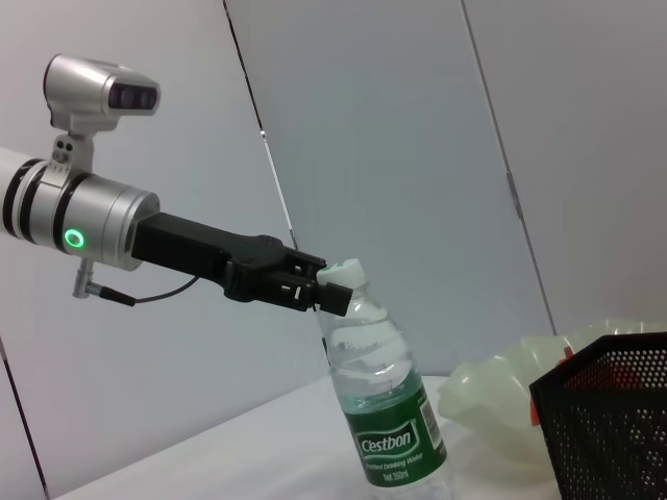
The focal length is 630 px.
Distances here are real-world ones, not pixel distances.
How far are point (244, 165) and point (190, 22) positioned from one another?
0.703 ft

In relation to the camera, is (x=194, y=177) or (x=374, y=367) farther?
(x=194, y=177)

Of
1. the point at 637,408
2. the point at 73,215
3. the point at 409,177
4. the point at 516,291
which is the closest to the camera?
the point at 637,408

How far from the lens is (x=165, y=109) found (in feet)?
2.86

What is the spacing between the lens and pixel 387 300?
816mm

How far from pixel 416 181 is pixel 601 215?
0.22m

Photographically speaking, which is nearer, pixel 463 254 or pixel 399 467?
pixel 399 467

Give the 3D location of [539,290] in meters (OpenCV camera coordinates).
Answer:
(0.198, 0.039, 0.630)

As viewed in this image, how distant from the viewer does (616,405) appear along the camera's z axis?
10.02 inches

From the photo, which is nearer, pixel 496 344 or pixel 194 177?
pixel 496 344

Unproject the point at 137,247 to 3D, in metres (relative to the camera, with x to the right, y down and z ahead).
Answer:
(-0.139, -0.003, 0.433)

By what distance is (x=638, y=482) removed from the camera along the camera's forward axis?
0.26 meters

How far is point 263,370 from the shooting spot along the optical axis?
2.953 feet

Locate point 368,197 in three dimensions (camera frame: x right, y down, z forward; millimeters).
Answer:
(35, -68, 795)

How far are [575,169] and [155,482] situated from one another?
0.53 metres

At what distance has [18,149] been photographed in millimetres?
772

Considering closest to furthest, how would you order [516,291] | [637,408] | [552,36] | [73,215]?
[637,408], [73,215], [552,36], [516,291]

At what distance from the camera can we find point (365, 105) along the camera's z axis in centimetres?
75.9

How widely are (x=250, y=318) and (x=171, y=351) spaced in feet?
0.39

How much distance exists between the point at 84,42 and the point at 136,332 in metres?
0.38

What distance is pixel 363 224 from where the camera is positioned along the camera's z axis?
2.676 feet

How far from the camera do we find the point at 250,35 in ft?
2.99

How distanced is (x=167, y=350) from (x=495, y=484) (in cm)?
51.6
